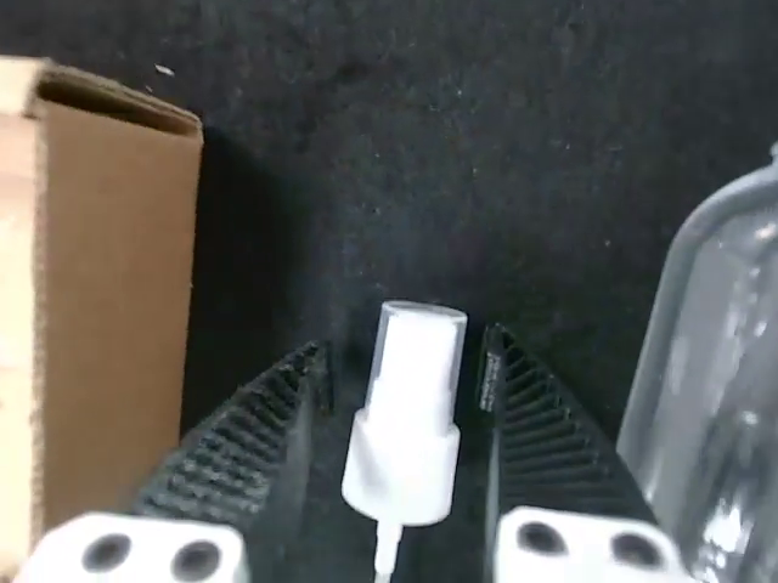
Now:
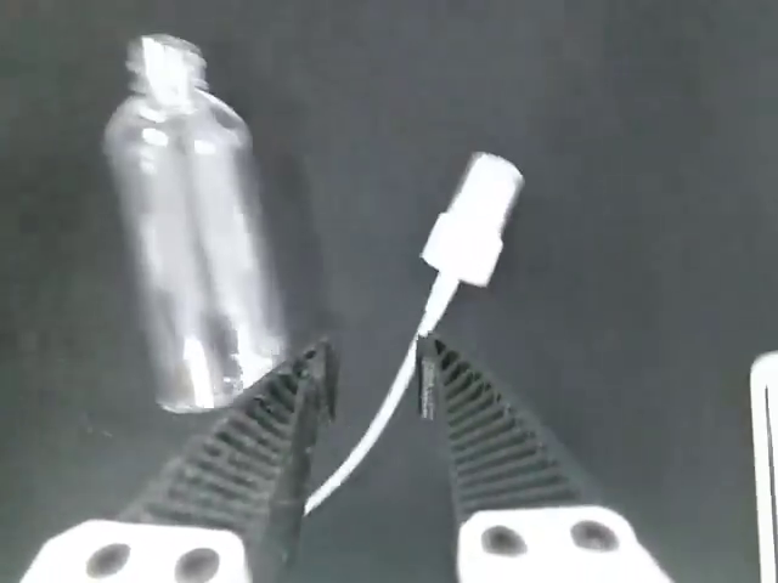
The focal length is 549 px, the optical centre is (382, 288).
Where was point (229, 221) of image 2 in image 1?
out of view
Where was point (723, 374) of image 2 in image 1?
out of view
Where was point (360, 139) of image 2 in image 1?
out of view
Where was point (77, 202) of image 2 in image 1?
out of view
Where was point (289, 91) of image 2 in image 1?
out of view
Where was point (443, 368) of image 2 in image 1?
on the gripper
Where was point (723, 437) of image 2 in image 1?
out of view
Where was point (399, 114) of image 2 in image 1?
out of view
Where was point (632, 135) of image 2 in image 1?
out of view
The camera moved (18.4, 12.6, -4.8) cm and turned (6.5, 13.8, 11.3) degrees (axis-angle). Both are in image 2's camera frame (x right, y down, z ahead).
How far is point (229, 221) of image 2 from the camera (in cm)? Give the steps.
In image 1: out of view, so can't triangulate
Depth ~ 17.0 cm
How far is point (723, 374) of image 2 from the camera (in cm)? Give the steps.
In image 1: out of view, so can't triangulate
Depth ~ 21.3 cm
